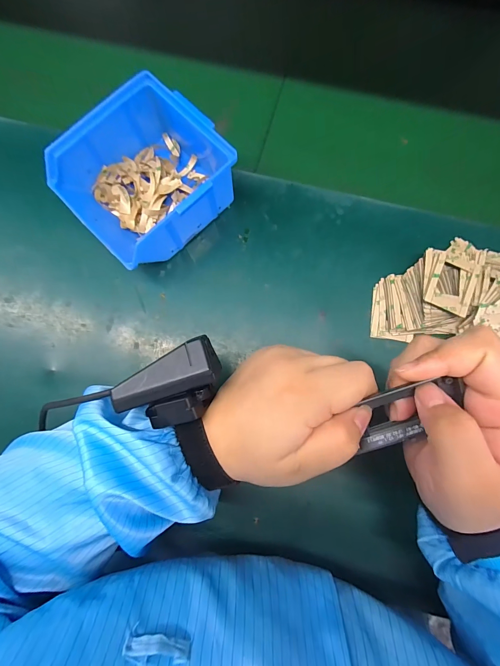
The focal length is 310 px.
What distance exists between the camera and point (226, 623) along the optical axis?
174 mm

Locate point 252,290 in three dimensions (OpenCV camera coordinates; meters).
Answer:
(0.003, -0.042, 0.302)

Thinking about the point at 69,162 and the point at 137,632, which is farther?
the point at 69,162

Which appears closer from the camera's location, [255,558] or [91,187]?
[255,558]

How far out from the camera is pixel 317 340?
0.964 ft

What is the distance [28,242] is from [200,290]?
18.7cm

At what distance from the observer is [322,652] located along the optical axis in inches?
6.98

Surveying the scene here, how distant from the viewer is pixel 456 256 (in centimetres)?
28.8

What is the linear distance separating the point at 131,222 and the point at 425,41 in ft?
1.544

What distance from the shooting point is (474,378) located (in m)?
0.153

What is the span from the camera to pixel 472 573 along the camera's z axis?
184mm

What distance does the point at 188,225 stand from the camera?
285mm

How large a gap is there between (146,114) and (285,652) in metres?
0.422

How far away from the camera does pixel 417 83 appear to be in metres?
0.449

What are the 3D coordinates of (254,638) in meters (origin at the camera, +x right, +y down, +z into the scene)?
(0.002, 0.169, 0.171)

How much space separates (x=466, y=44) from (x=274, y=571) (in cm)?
64.1

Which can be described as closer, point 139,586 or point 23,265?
point 139,586

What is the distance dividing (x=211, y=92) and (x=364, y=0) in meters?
0.266

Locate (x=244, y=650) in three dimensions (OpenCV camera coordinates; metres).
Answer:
(-0.003, 0.170, 0.166)

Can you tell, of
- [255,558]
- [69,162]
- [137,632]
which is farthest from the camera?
[69,162]

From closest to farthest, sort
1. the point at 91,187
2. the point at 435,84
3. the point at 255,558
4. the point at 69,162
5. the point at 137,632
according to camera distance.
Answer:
the point at 137,632, the point at 255,558, the point at 69,162, the point at 91,187, the point at 435,84

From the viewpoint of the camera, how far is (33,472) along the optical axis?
21.5cm

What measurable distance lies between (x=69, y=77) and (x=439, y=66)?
1.651ft
